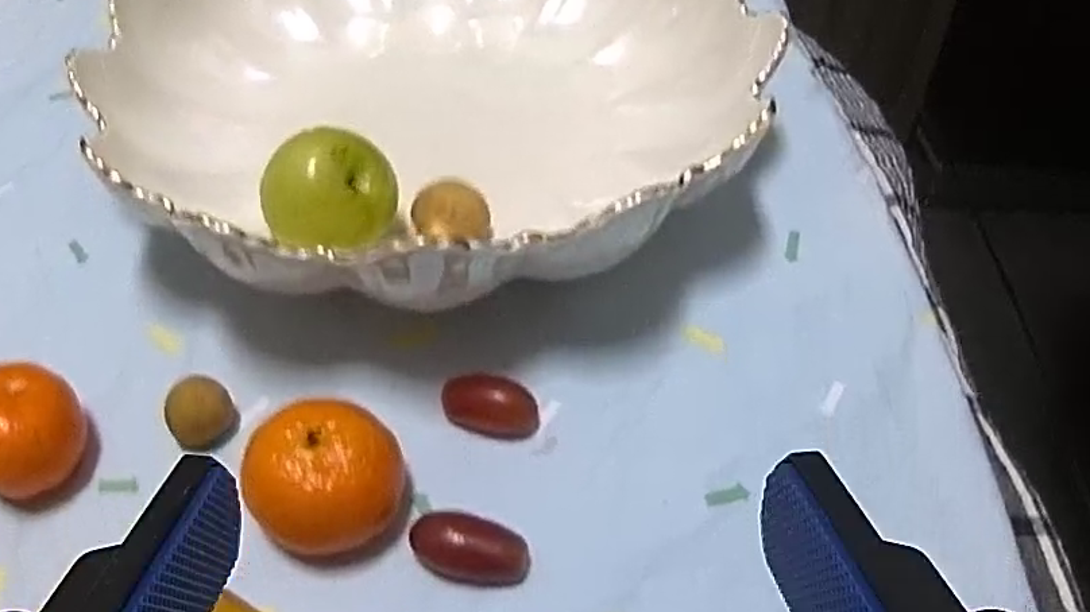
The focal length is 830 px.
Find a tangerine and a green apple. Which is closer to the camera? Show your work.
Tangerine: pixel (325, 464), depth ≈ 21.5 cm
Green apple: pixel (325, 184), depth ≈ 27.2 cm
Comparison: 21.5 < 27.2
Closer: tangerine
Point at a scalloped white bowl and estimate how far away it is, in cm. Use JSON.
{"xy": [521, 38], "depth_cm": 40.3}
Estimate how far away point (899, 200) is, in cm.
33.2
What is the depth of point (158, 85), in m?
0.332
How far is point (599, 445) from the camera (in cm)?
25.5
